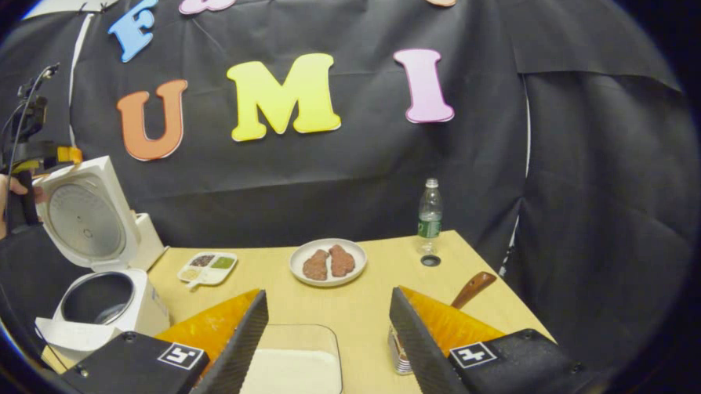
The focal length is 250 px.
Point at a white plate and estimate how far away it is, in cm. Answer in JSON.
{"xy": [322, 243], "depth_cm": 73.6}
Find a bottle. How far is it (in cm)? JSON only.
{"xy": [430, 204], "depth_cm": 61.3}
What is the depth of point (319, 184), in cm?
82.6
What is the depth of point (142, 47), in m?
0.569
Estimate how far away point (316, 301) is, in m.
0.515
